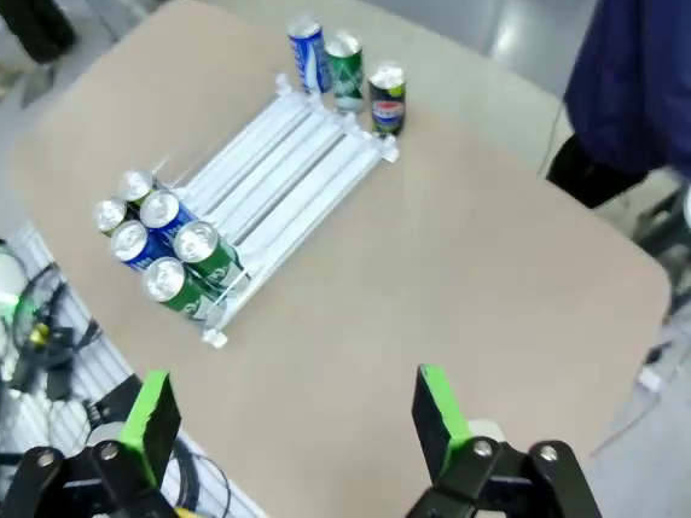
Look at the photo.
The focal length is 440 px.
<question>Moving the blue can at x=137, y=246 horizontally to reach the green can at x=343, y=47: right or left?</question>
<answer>right</answer>
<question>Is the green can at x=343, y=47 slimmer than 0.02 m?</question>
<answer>no</answer>
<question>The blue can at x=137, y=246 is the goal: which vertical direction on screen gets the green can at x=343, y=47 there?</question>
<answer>down</answer>
